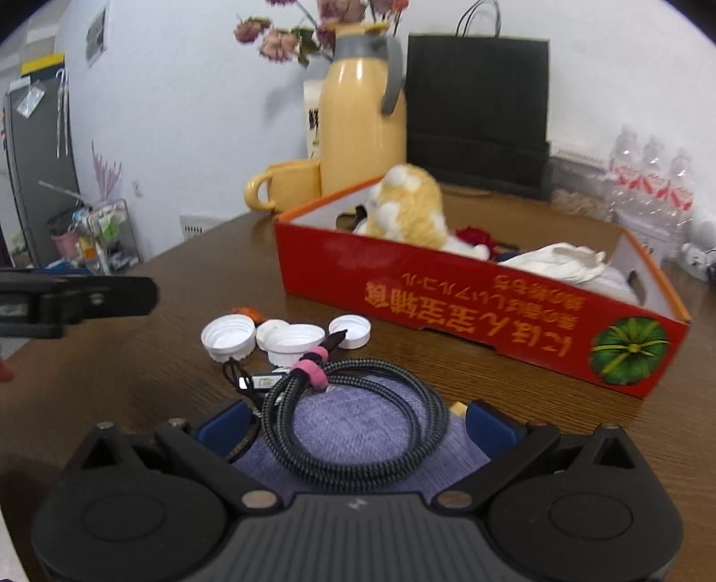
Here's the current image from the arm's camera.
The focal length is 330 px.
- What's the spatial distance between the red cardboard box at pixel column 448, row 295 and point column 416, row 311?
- ~3.0 centimetres
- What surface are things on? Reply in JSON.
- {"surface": "brown wooden table"}
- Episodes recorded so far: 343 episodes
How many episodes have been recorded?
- 343 episodes
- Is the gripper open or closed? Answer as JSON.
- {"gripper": "open"}
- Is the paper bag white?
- No, it's black.
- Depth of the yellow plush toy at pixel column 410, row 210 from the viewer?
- ~22.2 centimetres
